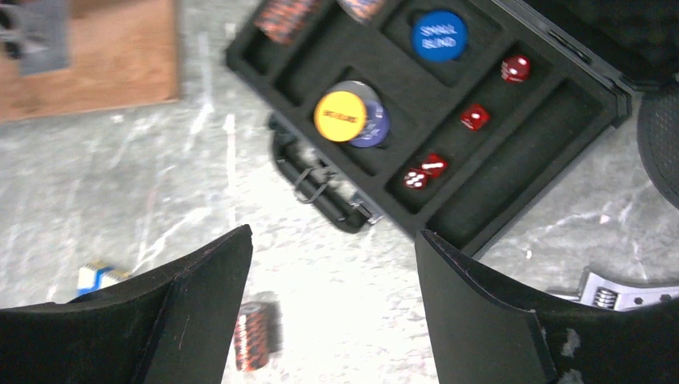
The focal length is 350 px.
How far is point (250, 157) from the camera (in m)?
0.425
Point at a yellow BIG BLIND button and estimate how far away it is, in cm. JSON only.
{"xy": [340, 115], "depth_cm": 33.5}
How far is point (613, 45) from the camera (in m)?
0.274
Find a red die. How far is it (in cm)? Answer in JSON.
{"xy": [515, 64], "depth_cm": 29.9}
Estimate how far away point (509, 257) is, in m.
0.351
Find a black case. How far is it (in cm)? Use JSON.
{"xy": [552, 111], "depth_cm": 30.8}
